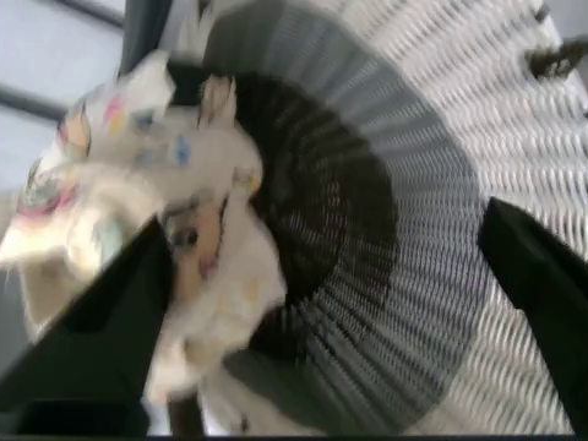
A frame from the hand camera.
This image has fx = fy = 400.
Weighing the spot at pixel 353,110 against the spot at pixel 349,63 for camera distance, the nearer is the spot at pixel 349,63.
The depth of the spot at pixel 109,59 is 54 cm.
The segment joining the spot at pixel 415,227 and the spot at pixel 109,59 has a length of 47 cm.
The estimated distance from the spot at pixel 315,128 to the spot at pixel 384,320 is 28 cm.
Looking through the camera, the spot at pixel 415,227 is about 51 cm away.
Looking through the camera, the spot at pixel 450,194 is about 44 cm away.
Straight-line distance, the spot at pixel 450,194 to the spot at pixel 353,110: 14 cm.
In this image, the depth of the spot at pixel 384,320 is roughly 56 cm.
